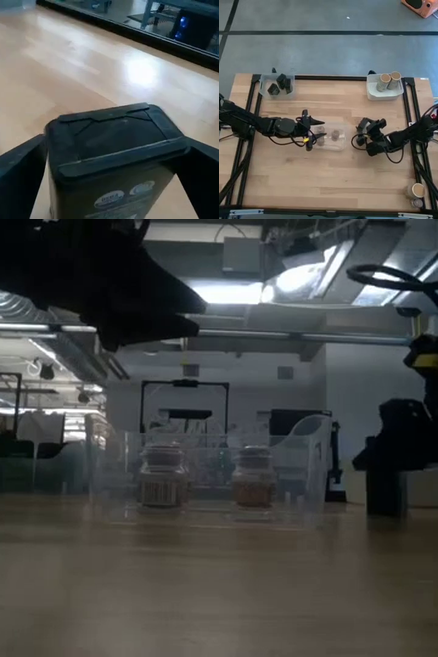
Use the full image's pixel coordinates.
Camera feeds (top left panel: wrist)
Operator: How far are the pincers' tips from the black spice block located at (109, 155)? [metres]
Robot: Looks like 0.037m.
